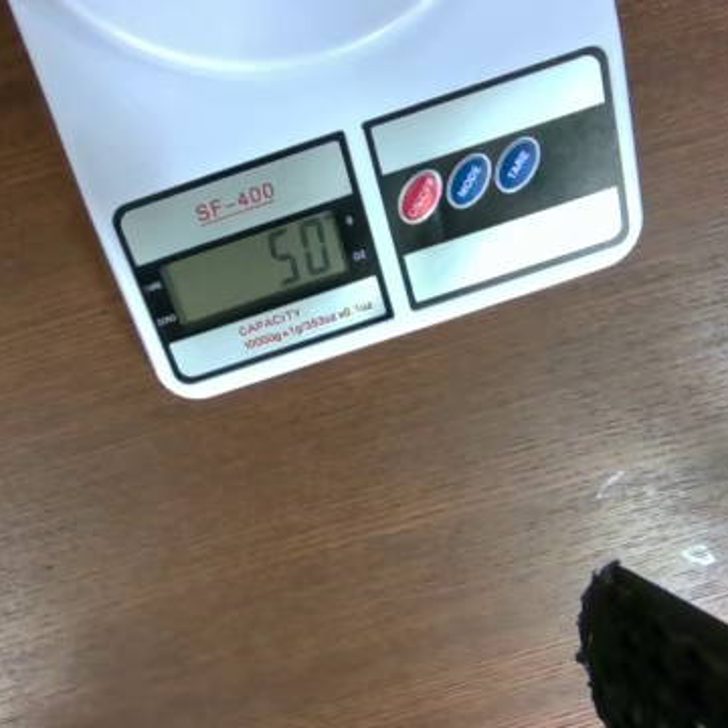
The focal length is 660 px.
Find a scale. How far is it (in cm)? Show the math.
Location: (249, 122)
Edge pixels: (83, 200), (640, 200)
Size in pixels = 640 - 83 = 557 px
Actual size: about 15.9 cm
Distance from the camera = focal length * actual size / size in pixels = 660 * 15.9 / 557 = 18.8 cm
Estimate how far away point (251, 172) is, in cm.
18.1
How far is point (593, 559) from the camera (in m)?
0.234
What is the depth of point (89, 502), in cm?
22.3
